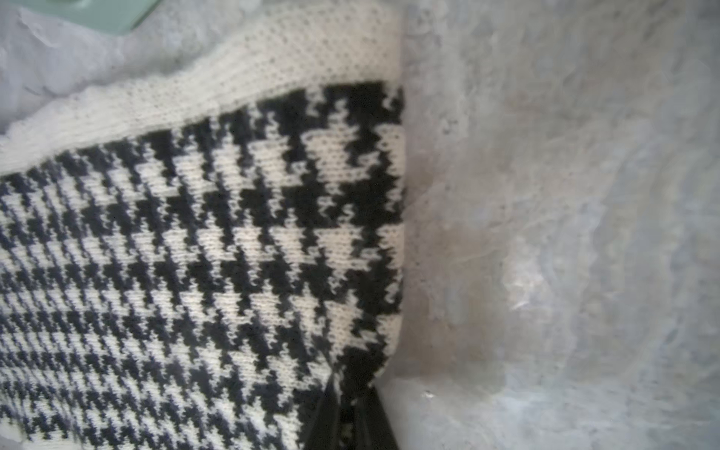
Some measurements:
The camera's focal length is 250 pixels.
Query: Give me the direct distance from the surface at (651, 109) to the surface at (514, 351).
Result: 7.3 cm.
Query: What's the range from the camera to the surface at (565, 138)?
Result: 7.0 cm.
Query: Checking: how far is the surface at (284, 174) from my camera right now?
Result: 8.2 cm.
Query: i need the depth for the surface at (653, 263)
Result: 7.1 cm.
